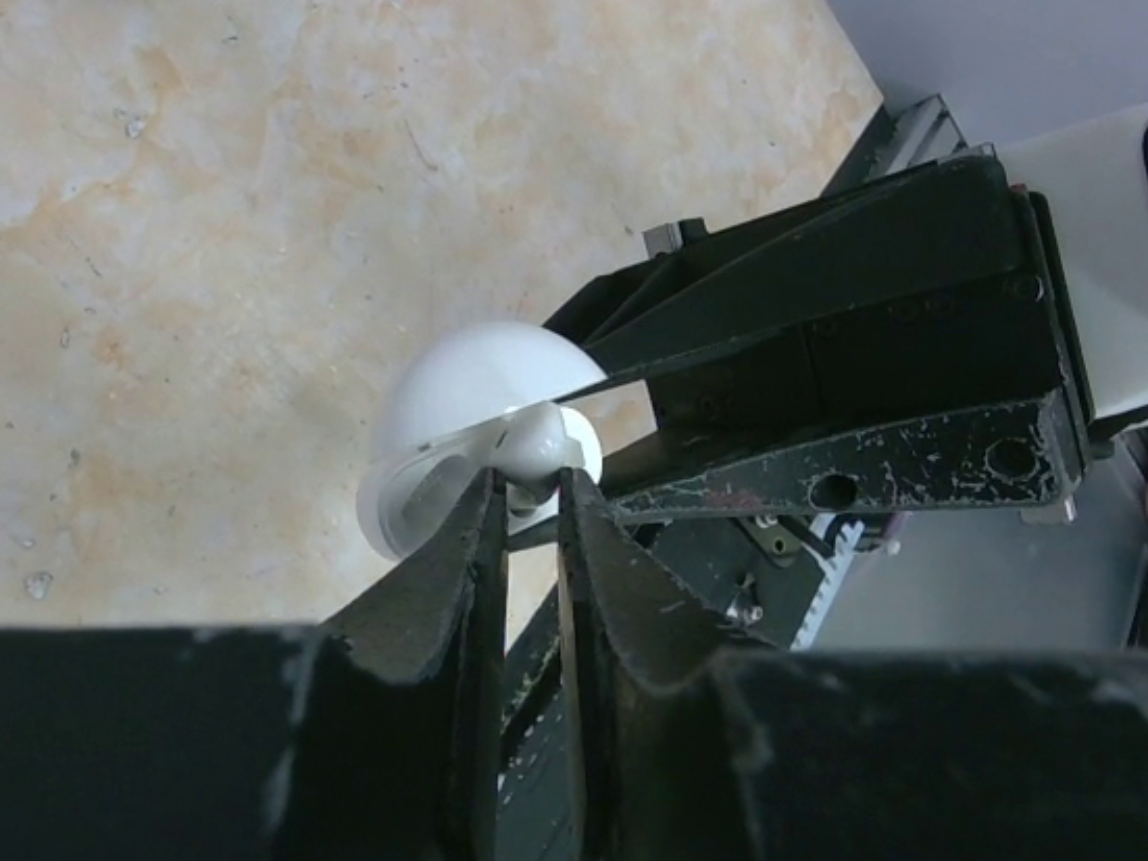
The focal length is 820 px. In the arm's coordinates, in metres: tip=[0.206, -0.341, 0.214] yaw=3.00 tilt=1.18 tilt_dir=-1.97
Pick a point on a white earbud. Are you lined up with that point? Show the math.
White earbud: at (542, 443)
Going straight down, the gripper lands at: (534, 489)
Error right in the image ≈ -0.003 m
Error up in the image ≈ 0.008 m
Image right, in the arm's axes = (cos(yaw), sin(yaw)) = (cos(3.00), sin(3.00)) = (-0.990, 0.141)
Image up, in the arm's axes = (-sin(yaw), cos(yaw)) = (-0.141, -0.990)
Move = error right × image right + error up × image up = -0.003 × (-0.990, 0.141) + 0.008 × (-0.141, -0.990) = (0.002, -0.008) m
Goal = tip + move = (0.206, -0.341) + (0.002, -0.008) = (0.208, -0.349) m
Distance to move = √(0.002² + (-0.008)²) = 0.008 m
Lined up (within 0.02 m)? 0.008 < 0.02, so yes
